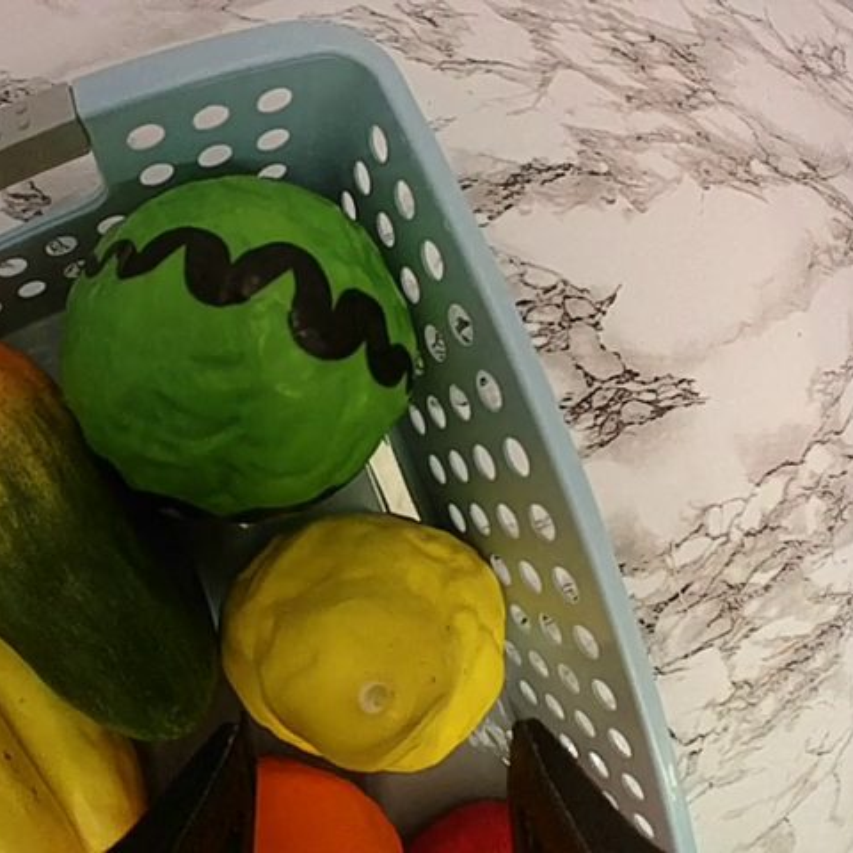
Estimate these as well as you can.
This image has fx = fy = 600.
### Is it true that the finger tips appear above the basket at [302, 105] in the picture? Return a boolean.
false

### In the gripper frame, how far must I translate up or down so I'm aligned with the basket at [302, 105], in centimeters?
10.5 centimeters up

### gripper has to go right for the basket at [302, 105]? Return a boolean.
false

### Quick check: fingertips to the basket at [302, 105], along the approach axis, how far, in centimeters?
8.0 centimeters

